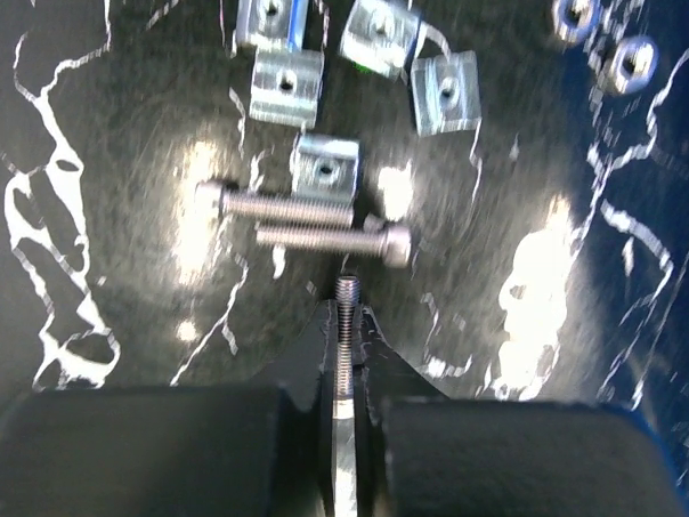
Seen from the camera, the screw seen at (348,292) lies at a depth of 14.2 centimetres.
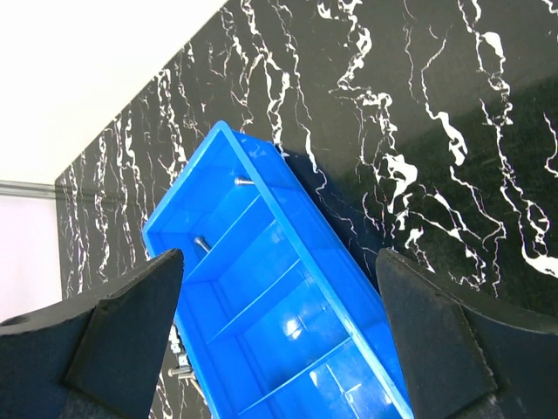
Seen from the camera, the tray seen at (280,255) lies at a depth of 40.8 centimetres.
